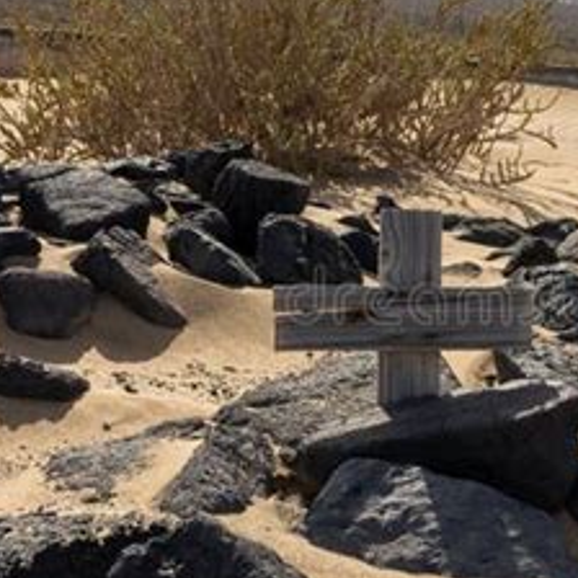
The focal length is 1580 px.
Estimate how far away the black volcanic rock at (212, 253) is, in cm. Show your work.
Edges: (165, 231), (260, 286)
Actual size ~ 41.9 cm
Size in the image = sqrt((260 - 165)**2 + (286 - 231)**2) = 110 px
Distance = focal length * actual size / size in the image = 1580 * 41.9 / 110 = 601.8 cm
